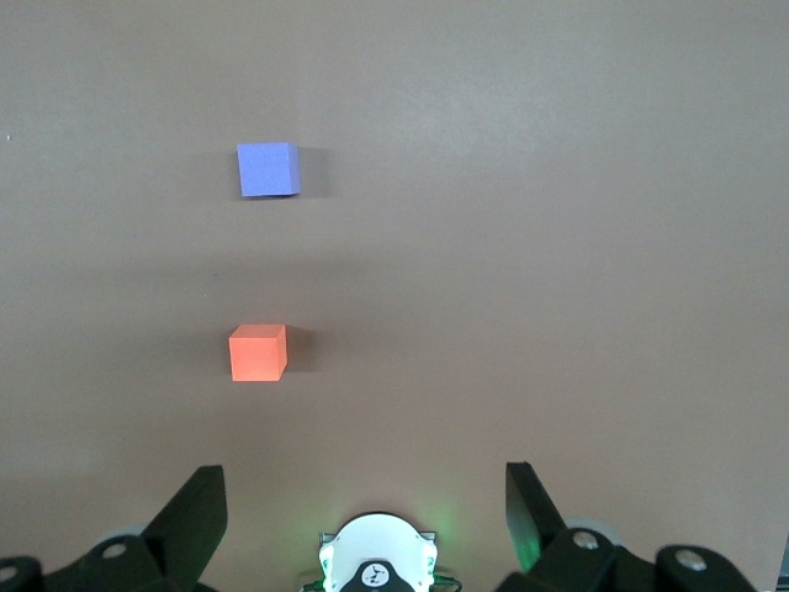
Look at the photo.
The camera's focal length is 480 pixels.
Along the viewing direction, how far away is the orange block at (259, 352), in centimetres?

62.3 centimetres

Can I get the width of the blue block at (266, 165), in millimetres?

70 millimetres

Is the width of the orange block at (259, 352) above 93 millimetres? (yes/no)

No

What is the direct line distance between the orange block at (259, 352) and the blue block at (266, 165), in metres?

0.236 metres

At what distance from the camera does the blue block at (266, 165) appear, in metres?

0.565 metres

